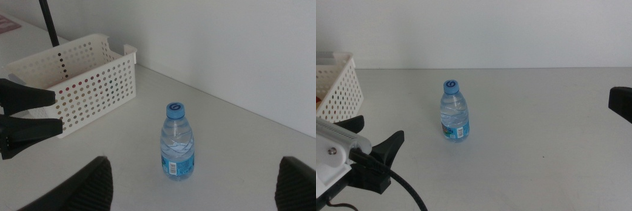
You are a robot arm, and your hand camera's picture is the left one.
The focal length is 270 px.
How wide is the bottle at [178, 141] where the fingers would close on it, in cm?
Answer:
~6.0 centimeters
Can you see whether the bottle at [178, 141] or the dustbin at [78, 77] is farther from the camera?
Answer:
The dustbin
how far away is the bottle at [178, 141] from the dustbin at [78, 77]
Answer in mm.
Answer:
~272 millimeters
